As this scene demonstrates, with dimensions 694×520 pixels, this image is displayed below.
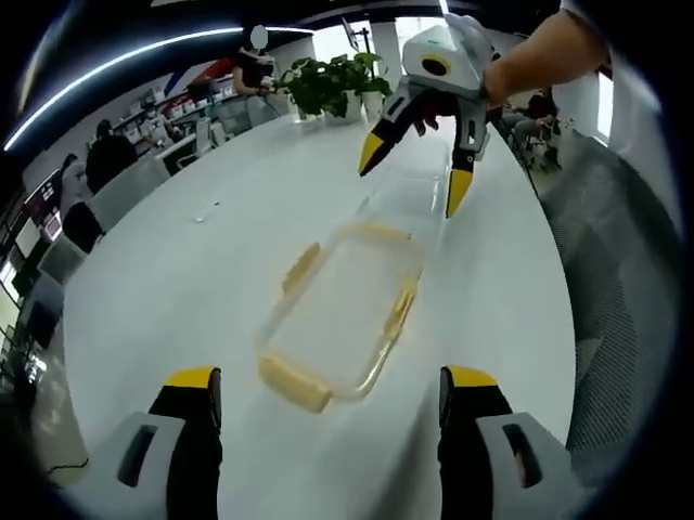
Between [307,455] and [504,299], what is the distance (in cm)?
22.2

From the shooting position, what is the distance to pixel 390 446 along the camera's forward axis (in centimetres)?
12.0

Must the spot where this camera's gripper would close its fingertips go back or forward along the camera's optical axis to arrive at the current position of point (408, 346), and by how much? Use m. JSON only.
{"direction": "forward", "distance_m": 0.050}

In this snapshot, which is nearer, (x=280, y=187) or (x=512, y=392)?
(x=512, y=392)

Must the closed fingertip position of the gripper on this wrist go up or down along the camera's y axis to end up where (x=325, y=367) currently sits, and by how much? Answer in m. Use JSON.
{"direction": "down", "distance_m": 0.033}

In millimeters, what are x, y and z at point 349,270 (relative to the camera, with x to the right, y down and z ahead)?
(8, 8, 237)

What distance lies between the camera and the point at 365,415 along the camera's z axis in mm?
140

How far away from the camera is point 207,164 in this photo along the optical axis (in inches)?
27.96

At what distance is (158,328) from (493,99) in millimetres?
478

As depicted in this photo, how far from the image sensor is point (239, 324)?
21.0 centimetres

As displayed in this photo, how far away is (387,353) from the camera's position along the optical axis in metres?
0.17

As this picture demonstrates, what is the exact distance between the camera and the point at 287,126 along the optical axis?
2.865 ft

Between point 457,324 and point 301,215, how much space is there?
250mm

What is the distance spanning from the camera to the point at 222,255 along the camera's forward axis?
0.959 ft

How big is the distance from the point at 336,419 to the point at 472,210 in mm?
304

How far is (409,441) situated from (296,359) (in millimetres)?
112

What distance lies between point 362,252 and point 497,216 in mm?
208

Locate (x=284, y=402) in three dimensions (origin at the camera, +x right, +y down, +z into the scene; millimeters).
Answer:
(-45, 110, 153)

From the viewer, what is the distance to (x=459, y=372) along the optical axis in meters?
0.09

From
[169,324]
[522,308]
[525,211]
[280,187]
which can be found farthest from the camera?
[280,187]

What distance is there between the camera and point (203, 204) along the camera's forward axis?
435 mm

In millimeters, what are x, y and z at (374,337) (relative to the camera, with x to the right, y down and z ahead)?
(27, 62, 183)

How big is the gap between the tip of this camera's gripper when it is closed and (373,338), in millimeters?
66

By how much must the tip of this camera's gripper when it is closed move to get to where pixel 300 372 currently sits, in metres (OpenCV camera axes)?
(-0.031, 0.038, 0.045)

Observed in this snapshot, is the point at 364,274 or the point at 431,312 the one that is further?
the point at 364,274

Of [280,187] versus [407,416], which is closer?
[407,416]

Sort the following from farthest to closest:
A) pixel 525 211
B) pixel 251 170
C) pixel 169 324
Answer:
pixel 251 170 → pixel 525 211 → pixel 169 324
